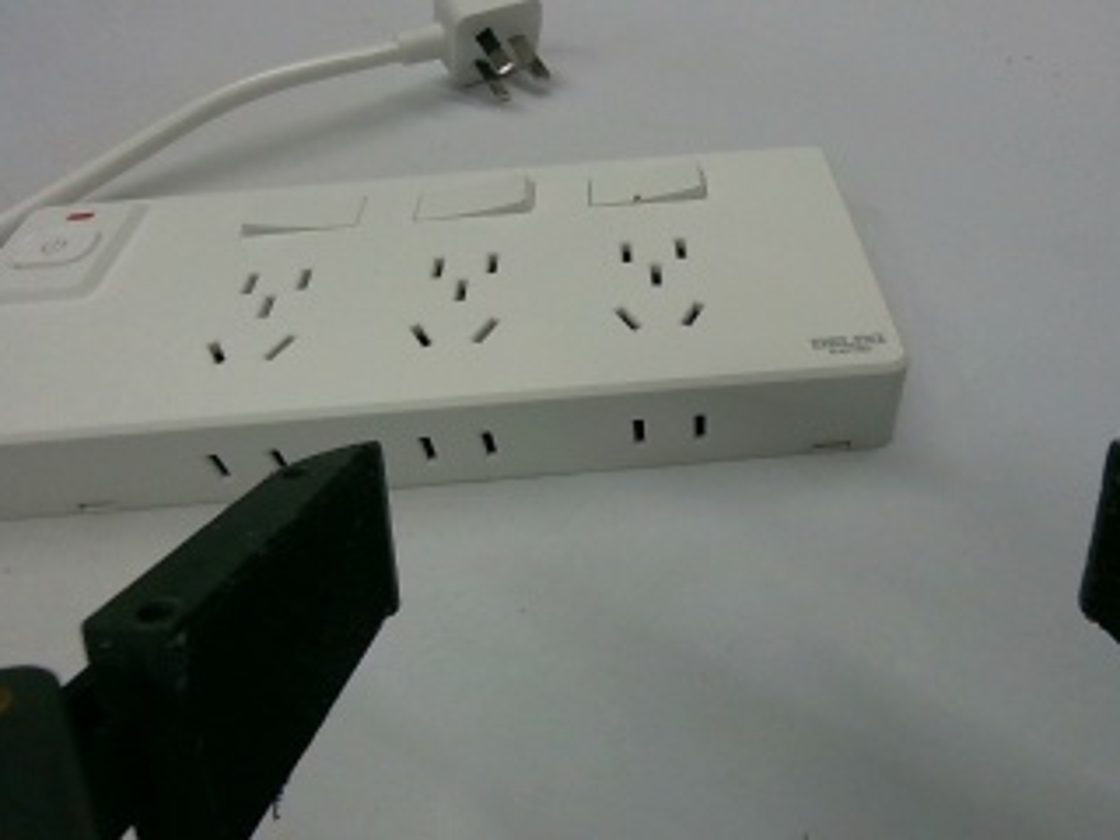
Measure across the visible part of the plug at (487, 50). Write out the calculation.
Physical span ≈ 3.4 cm
Opposite edges: (442, 50), (537, 50)
Span in the image = 537 − 442 = 95 px
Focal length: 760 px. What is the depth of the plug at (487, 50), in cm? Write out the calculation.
Depth = focal length × physical span ÷ span in the image = 760 × 3.4 ÷ 95 = 27.2 cm
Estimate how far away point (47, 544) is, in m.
0.160
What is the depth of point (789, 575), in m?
0.147
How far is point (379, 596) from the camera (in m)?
0.088
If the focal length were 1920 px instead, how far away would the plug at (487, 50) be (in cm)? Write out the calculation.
Depth = focal length × physical span ÷ span in the image = 1920 × 3.4 ÷ 95 = 68.7 cm
